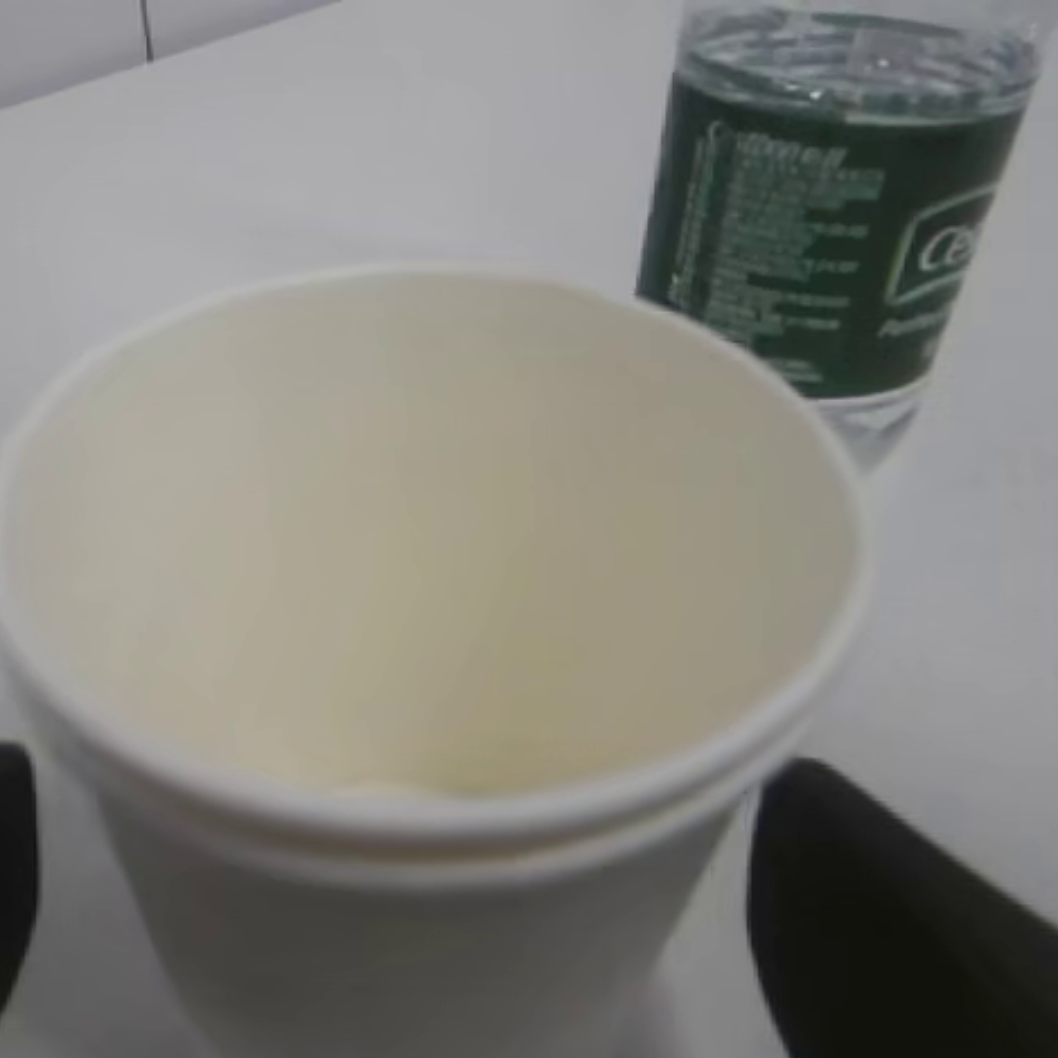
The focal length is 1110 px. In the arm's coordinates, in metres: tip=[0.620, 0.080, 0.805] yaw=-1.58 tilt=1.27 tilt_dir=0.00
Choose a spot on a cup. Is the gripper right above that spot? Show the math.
Cup: at (420, 567)
Spot straight below the gripper: (415, 987)
Gap right in the image ≈ 0.002 m
Gap up in the image ≈ 0.026 m
Image right, in the arm's axes = (cos(yaw), sin(yaw)) = (cos(-1.58), sin(-1.58)) = (-0.009, -1.000)
Image up, in the arm's axes = (-sin(yaw), cos(yaw)) = (1.000, -0.009)
Move = gap right × image right + gap up × image up = 0.002 × (-0.009, -1.000) + 0.026 × (1.000, -0.009) = (0.026, -0.002) m
New position = tip + move = (0.620, 0.080) + (0.026, -0.002) = (0.646, 0.078) m
Distance to move = √(0.026² + (-0.002)²) = 0.026 m
Lined up (within 0.02 m)? 0.026 ≥ 0.02, so no
